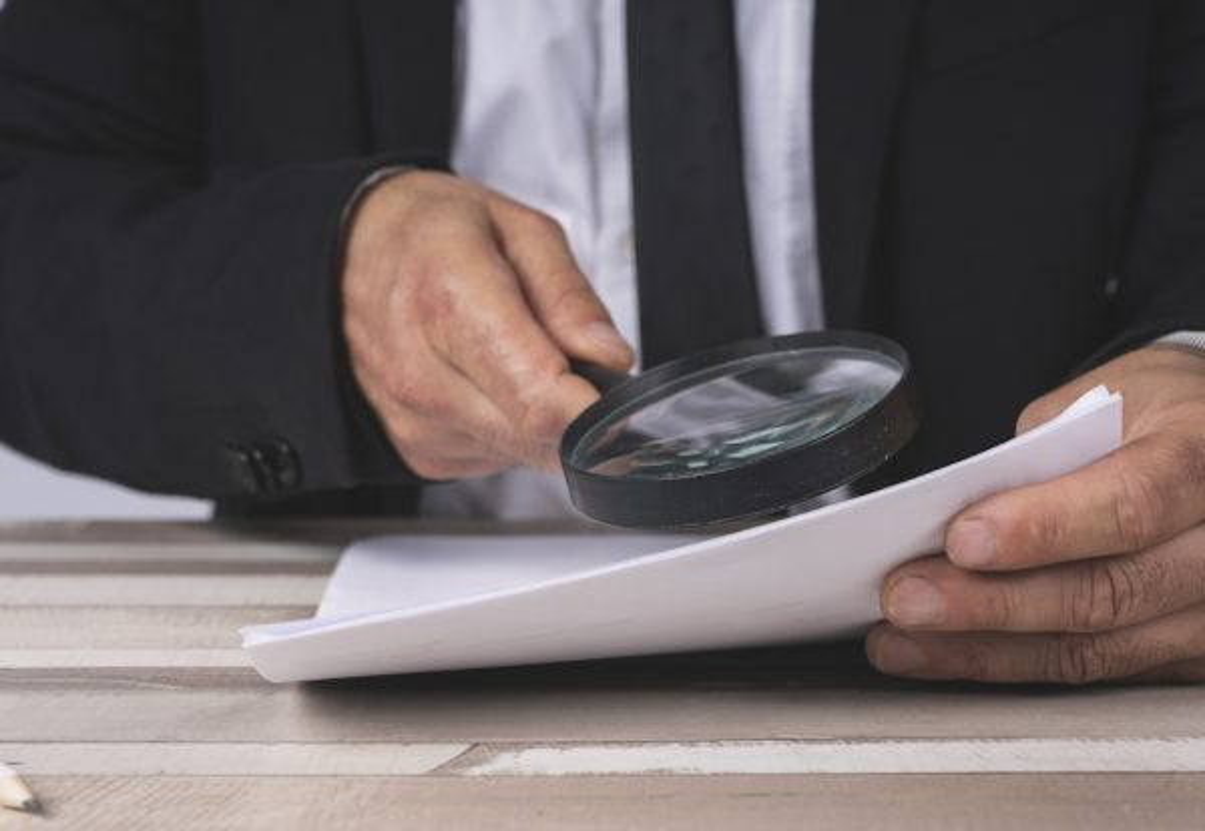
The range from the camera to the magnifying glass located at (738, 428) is 58 cm.
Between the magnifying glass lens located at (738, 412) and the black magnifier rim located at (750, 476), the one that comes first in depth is the black magnifier rim.
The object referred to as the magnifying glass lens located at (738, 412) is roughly 10 cm long.
